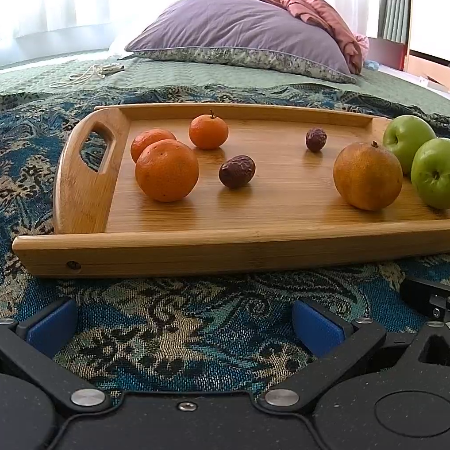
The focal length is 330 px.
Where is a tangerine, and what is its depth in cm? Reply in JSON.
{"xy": [167, 167], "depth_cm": 19.6}
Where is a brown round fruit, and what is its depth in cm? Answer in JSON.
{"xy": [366, 171], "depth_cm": 18.7}
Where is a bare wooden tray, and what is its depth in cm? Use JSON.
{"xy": [238, 239], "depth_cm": 15.4}
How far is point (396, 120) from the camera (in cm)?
25.0
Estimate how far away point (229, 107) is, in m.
0.355
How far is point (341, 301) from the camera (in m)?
0.150
